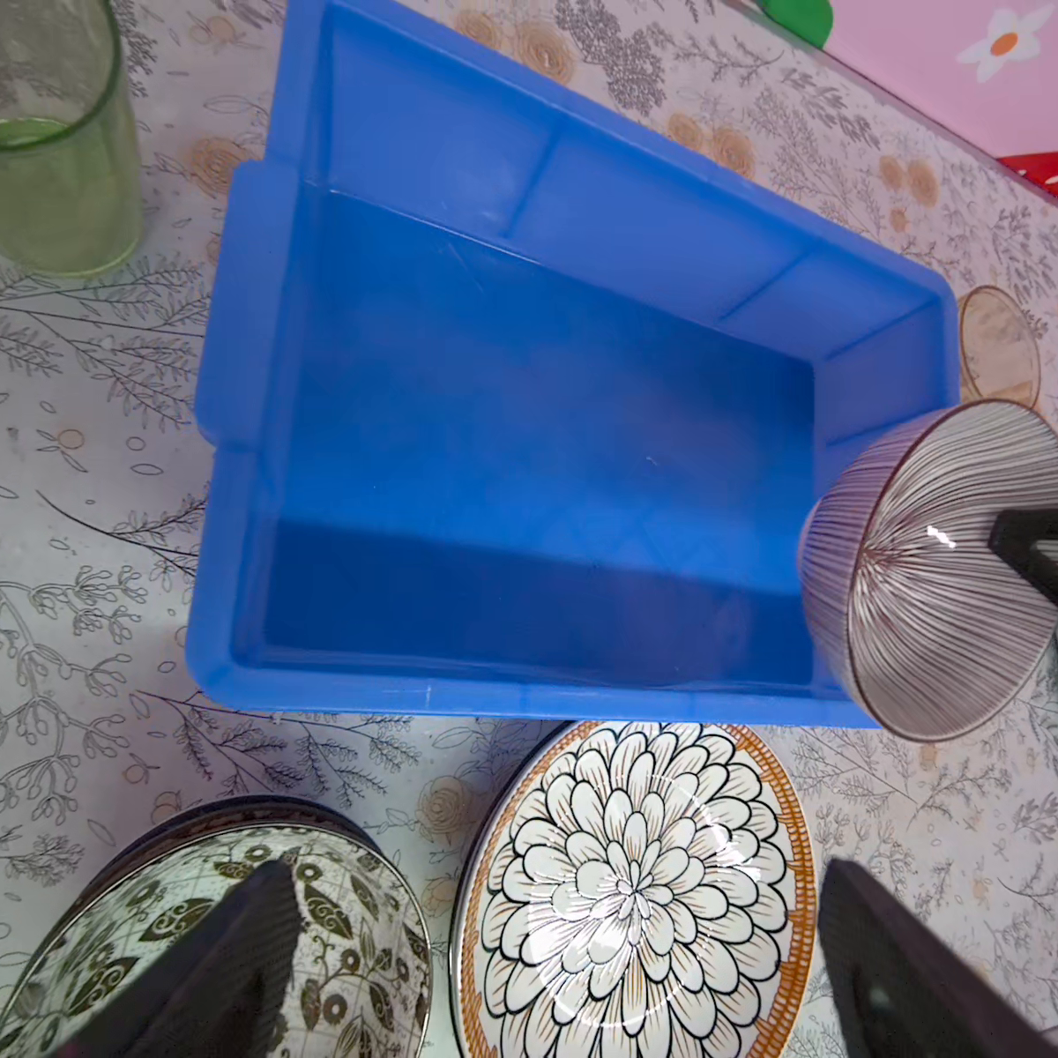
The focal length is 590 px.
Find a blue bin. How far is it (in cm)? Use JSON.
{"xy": [554, 361], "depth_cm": 34.0}
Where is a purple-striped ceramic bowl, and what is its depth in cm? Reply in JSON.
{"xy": [930, 626], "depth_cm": 24.6}
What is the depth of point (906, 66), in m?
0.520
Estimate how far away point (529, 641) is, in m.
0.316
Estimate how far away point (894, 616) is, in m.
0.248
